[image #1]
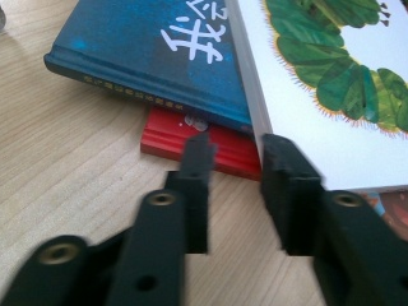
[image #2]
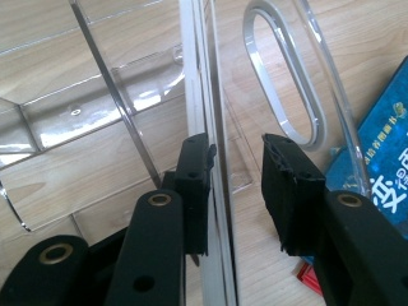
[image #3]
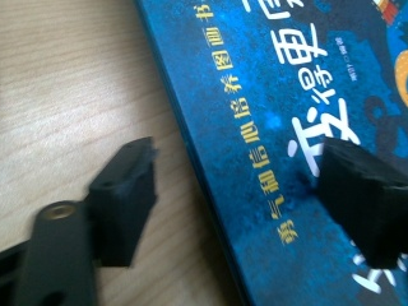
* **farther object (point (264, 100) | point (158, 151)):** Point (158, 151).
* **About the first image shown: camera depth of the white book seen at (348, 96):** 13.9 centimetres.
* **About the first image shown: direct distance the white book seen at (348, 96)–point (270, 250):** 8.8 centimetres.
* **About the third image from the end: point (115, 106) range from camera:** 15.4 centimetres.
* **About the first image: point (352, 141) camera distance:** 11.4 centimetres.
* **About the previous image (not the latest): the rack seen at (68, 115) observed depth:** 23.3 centimetres.
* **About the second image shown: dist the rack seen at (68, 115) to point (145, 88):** 6.8 centimetres.
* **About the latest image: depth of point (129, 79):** 11.5 centimetres.
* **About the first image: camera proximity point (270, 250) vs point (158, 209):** Point (158, 209).
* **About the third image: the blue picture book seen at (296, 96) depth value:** 9.9 centimetres.
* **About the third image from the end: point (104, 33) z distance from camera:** 13.6 centimetres.
